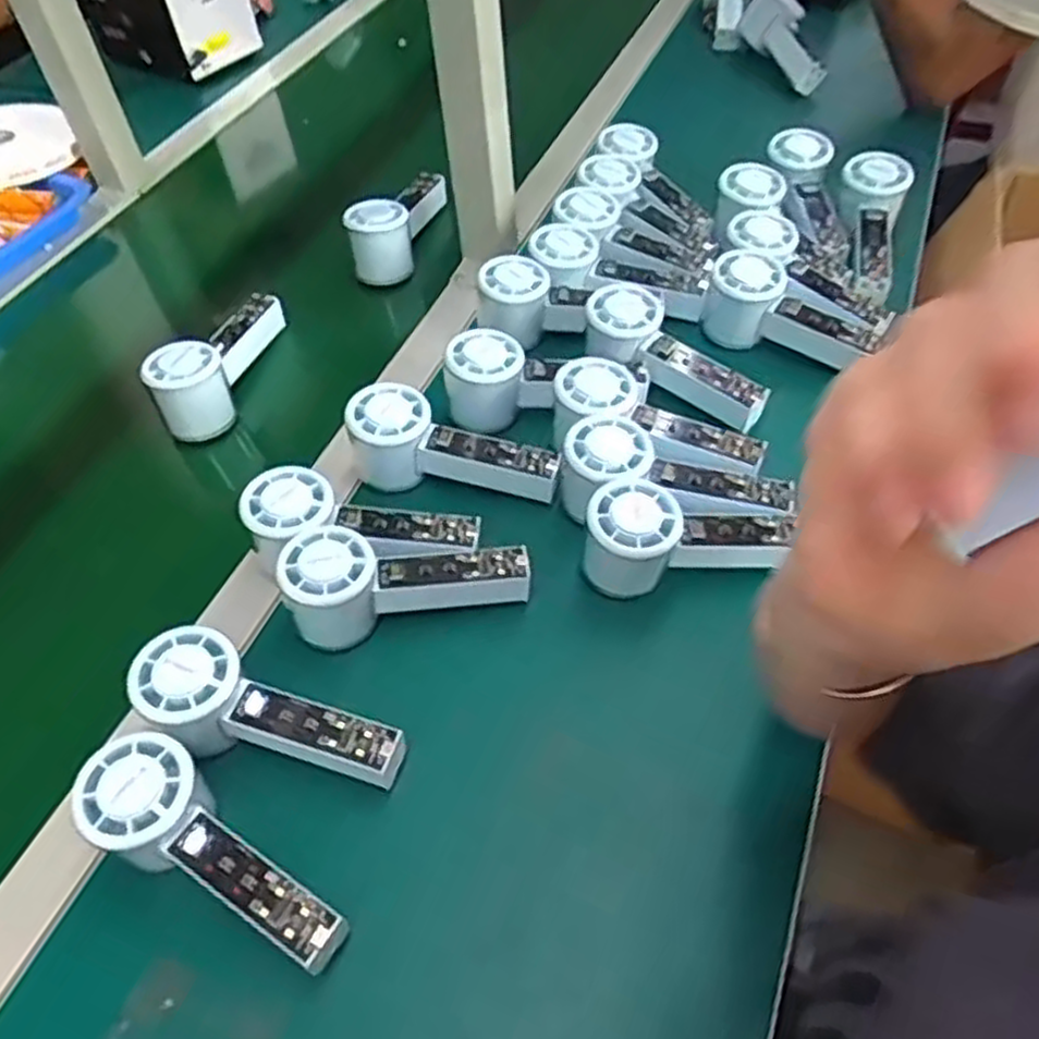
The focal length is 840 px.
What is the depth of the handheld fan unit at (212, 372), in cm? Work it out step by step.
Endpoints: (150, 397), (286, 321)
Physical span ≈ 12.8 cm
Span in pixels = √((286 − 150)² + (397 − 321)²) = 156 px
Depth = focal length × physical span ÷ span in pixels = 840 × 12.8 ÷ 156 = 68.9 cm
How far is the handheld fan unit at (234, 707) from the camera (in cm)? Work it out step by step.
Endpoints: (137, 653), (388, 789)
Physical span ≈ 16.2 cm
Span in pixels = √((388 − 137)² + (789 − 653)²) = 285 px
Depth = focal length × physical span ÷ span in pixels = 840 × 16.2 ÷ 285 = 47.7 cm
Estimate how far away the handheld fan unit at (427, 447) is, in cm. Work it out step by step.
Endpoints: (350, 442), (558, 457)
Physical span ≈ 14.8 cm
Span in pixels = √((558 − 350)² + (457 − 442)²) = 209 px
Depth = focal length × physical span ÷ span in pixels = 840 × 14.8 ÷ 209 = 59.5 cm
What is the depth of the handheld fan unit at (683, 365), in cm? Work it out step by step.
Endpoints: (585, 303), (767, 401)
Physical span ≈ 15.7 cm
Span in pixels = √((767 − 585)² + (401 − 303)²) = 207 px
Depth = focal length × physical span ÷ span in pixels = 840 × 15.7 ÷ 207 = 63.7 cm
